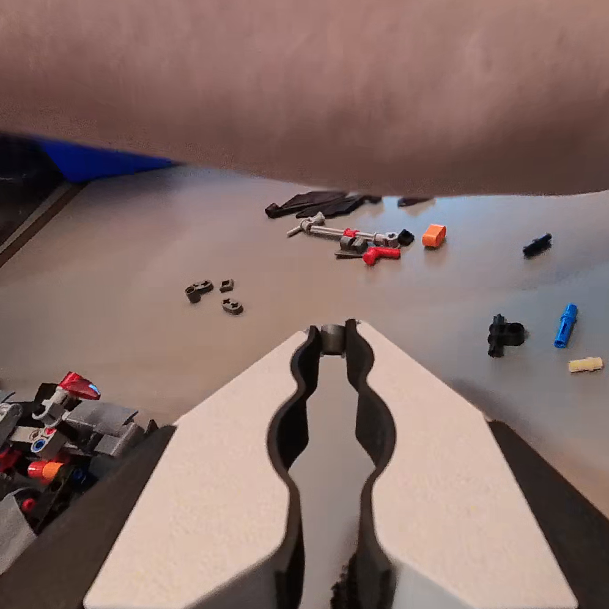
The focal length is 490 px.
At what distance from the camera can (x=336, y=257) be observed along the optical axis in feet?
1.007

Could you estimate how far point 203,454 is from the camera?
0.279 feet

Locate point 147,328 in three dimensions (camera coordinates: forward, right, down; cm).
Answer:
(30.9, -9.5, 1.9)

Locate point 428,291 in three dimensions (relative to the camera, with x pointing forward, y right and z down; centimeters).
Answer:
(26.2, 6.7, -0.4)

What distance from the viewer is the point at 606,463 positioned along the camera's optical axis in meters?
0.167

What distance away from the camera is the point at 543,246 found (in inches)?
10.20

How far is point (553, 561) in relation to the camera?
6.2 centimetres

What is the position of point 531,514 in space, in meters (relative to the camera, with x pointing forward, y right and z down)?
(0.070, 0.035, 0.033)

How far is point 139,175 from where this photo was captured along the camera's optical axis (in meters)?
0.486

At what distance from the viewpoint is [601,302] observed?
22.4 cm

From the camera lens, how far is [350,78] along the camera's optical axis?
130mm

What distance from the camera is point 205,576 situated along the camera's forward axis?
6.3 centimetres
